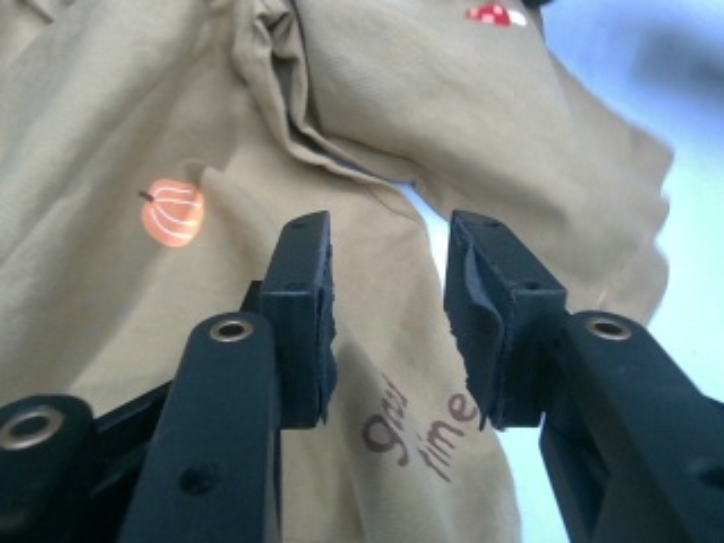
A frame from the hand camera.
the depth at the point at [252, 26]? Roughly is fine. Around 19 centimeters.
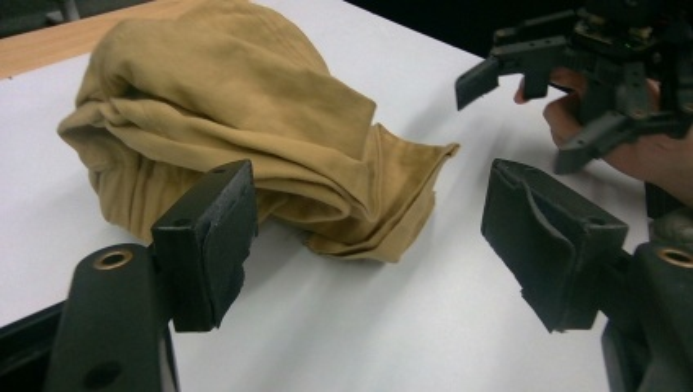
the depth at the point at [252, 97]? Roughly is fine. Around 15 centimeters.
